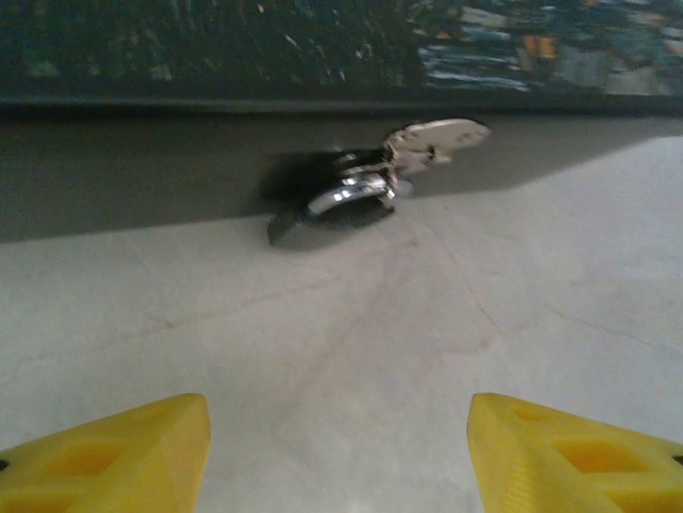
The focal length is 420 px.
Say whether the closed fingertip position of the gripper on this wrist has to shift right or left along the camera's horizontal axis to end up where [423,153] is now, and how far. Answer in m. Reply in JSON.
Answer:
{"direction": "right", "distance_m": 0.017}

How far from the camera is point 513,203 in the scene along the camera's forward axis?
0.197m

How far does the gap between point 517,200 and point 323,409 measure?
13.2 centimetres

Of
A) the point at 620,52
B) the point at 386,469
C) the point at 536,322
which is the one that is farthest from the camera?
the point at 536,322

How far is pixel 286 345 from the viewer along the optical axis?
0.143 meters

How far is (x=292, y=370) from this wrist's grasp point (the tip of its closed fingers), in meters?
0.053

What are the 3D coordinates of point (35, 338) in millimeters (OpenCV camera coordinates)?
(-82, 22, 114)

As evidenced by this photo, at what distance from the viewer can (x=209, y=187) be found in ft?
0.318

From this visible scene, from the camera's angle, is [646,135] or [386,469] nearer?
[646,135]

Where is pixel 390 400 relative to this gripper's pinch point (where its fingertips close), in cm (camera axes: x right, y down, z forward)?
(2.0, 1.8, 6.4)

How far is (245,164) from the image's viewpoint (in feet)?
0.277

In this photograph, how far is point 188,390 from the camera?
0.128 metres

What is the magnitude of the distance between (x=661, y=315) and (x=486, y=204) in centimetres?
13.7

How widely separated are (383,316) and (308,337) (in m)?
0.031

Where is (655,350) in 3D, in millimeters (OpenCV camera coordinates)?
(177, 51, 229)

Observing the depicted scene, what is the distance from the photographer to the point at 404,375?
16.1cm

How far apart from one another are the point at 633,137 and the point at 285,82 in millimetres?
112

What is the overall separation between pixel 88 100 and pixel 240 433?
0.112 meters

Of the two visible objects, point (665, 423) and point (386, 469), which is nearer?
point (386, 469)

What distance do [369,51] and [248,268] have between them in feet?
0.293

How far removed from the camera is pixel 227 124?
0.060 m

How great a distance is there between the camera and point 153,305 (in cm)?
12.7

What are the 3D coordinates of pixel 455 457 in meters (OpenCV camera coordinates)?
(0.048, 0.080, 0.166)

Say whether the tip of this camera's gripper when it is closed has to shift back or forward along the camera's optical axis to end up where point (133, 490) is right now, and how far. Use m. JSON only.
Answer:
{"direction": "back", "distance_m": 0.032}

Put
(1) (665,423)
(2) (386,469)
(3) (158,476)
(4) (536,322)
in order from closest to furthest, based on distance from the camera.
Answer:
(3) (158,476) < (2) (386,469) < (4) (536,322) < (1) (665,423)

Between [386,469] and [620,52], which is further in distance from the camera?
[386,469]

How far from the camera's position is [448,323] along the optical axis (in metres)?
0.173
